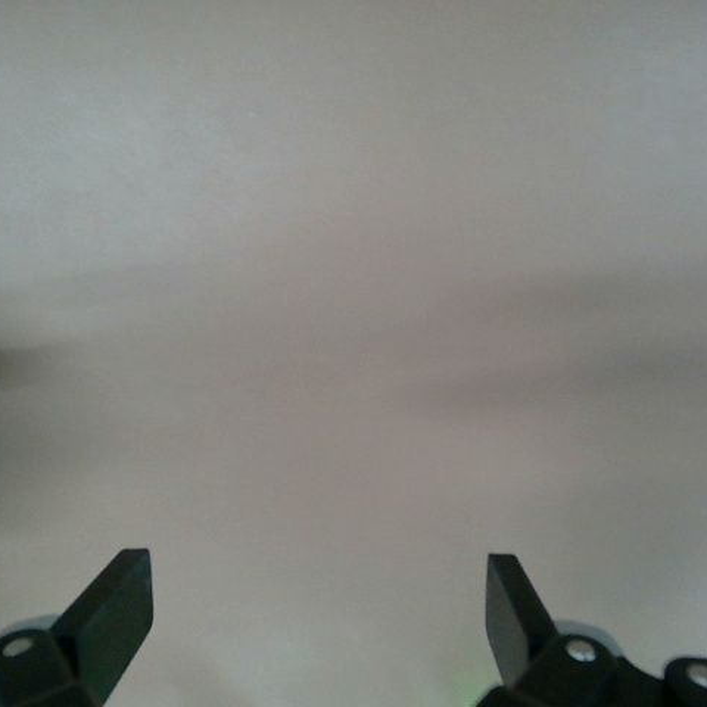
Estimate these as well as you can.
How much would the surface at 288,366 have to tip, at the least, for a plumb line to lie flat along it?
Roughly 90°.
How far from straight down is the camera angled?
Roughly 16°.
